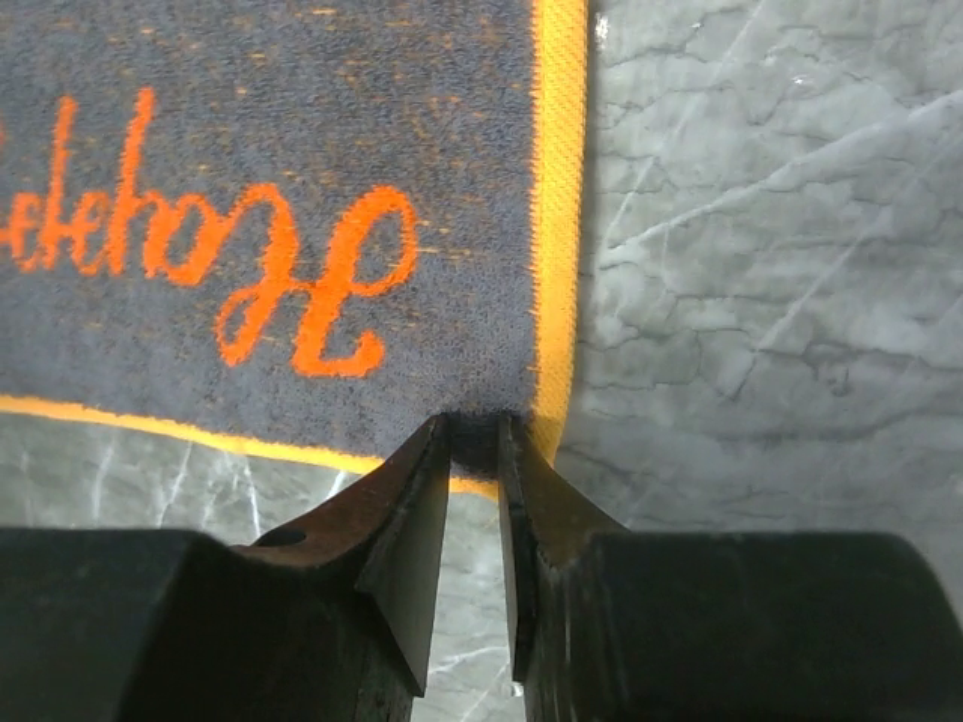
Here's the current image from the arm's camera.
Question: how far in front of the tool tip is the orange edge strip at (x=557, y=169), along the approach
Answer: 2.8 centimetres

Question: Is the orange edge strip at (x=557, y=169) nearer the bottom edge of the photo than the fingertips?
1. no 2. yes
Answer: 1.

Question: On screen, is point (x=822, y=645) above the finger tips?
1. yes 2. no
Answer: 2.

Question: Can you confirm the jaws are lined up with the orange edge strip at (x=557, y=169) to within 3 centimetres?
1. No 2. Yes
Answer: 1.

